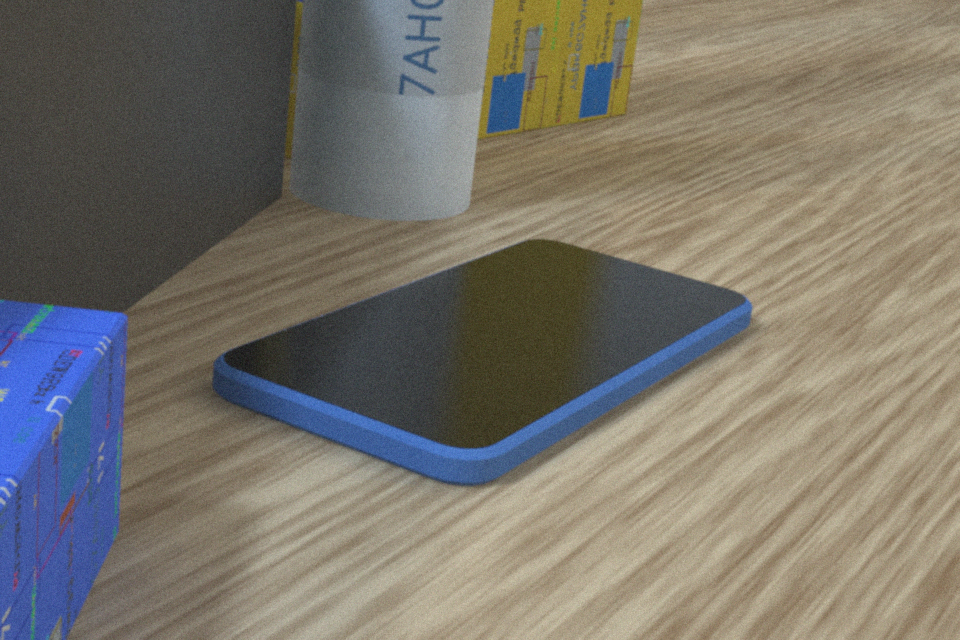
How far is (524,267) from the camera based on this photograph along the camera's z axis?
0.43 meters

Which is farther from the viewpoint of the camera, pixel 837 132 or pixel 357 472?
pixel 837 132

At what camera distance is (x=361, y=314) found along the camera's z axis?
0.38 metres

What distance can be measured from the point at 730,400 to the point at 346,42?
0.573 ft

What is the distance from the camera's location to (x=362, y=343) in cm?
36.4

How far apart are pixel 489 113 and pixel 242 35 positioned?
7.36 inches

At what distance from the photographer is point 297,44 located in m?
0.54

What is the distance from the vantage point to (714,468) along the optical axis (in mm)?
340

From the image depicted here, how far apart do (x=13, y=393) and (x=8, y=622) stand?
1.46 inches

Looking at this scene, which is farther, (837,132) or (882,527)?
(837,132)

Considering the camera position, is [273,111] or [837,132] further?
[837,132]

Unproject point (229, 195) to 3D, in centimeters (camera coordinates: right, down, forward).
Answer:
(-7.2, -3.6, 45.3)

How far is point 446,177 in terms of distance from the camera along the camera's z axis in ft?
1.63

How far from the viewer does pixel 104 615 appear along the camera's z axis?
256mm

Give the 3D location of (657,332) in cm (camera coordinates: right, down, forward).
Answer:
(4.5, 0.3, 39.6)

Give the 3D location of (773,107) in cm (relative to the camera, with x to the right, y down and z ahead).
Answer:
(14.1, -10.2, 75.1)

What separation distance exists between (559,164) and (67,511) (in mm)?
375

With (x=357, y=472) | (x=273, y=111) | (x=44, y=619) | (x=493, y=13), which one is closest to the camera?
(x=44, y=619)

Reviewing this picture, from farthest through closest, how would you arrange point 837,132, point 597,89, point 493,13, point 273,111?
point 837,132
point 597,89
point 493,13
point 273,111

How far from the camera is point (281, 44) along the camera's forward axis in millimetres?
476

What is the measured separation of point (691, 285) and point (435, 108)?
104 millimetres

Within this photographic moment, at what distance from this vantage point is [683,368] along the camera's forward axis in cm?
39.7

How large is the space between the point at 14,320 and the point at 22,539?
0.188 feet
